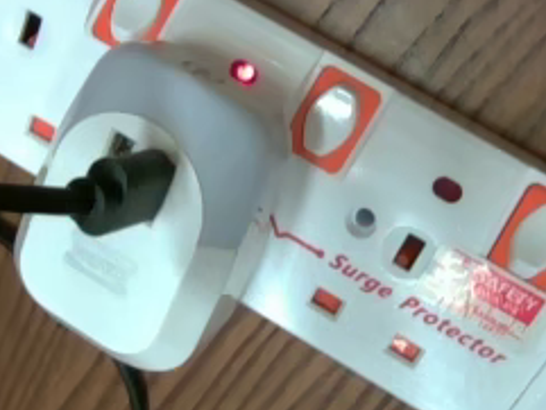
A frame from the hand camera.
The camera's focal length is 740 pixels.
pixel x=89, y=173 distance from pixel x=535, y=157 (millimeters): 108
pixel x=325, y=359 camera range (millimeters): 210
farther of pixel x=89, y=173 and pixel x=485, y=275: pixel x=485, y=275
farther of pixel x=98, y=214 and pixel x=519, y=254: pixel x=519, y=254
estimated depth of pixel x=535, y=157 (millimeters): 180
depth to pixel x=517, y=322 (millimeters): 163
